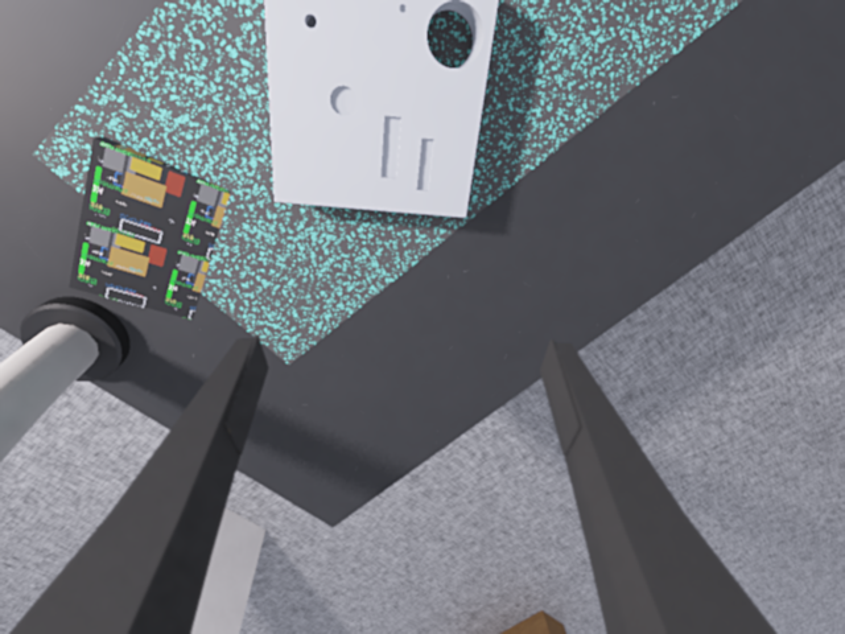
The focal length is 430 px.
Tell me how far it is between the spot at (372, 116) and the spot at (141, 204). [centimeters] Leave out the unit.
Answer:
22.2
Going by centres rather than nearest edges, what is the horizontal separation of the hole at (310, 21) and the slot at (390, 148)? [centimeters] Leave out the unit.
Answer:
10.1
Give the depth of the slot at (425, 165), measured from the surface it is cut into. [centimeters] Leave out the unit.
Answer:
0.5
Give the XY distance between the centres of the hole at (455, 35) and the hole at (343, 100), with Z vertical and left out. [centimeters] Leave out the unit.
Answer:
9.5
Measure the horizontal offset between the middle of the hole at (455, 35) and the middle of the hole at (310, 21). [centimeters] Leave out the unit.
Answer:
10.4
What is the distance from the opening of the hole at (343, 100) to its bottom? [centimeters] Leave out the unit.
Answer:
0.4
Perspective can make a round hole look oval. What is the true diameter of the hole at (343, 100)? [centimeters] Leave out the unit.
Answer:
2.1
